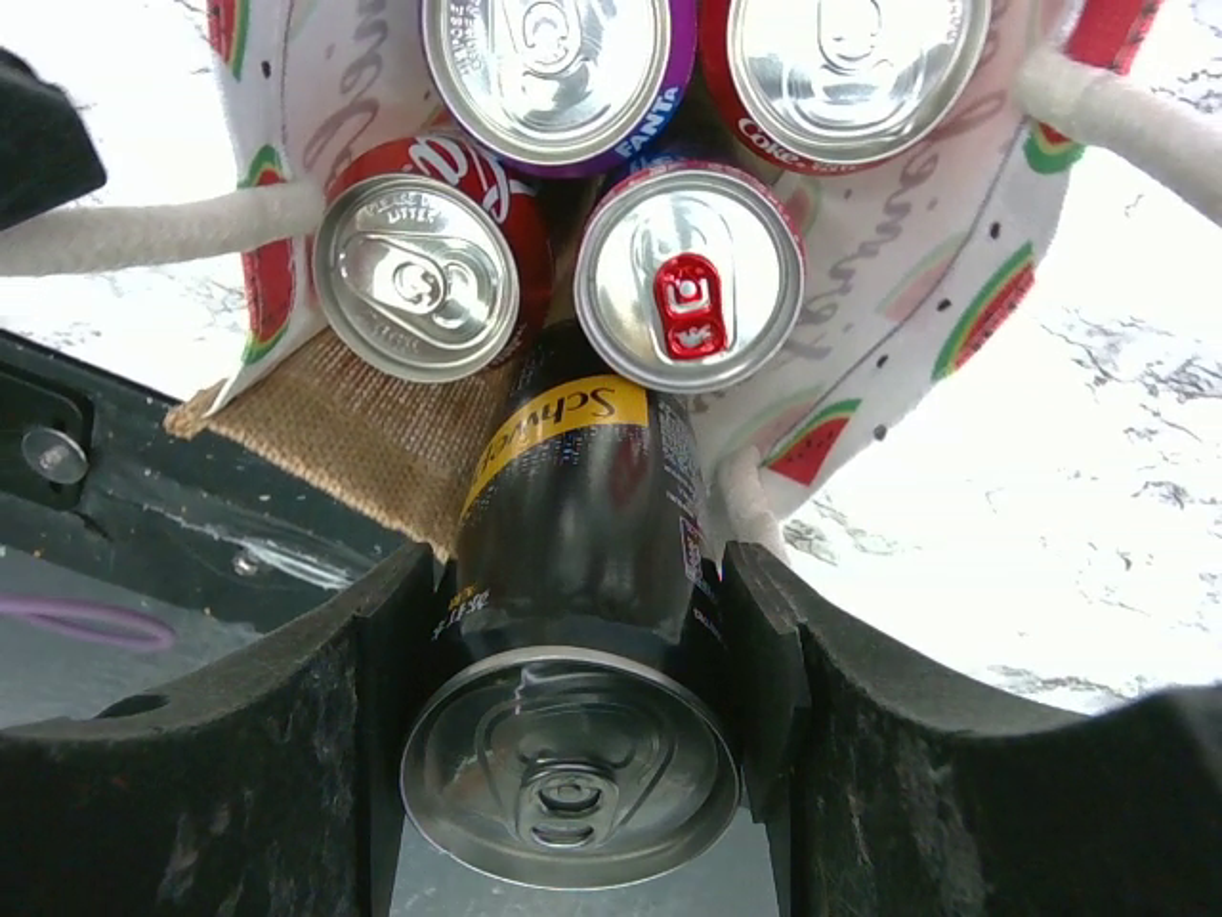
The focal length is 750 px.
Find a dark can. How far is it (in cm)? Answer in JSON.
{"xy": [569, 753], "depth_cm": 11.3}
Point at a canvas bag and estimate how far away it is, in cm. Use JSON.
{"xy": [927, 243], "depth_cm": 19.2}
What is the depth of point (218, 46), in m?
0.14
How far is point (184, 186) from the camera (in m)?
0.30
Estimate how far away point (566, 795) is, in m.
0.12
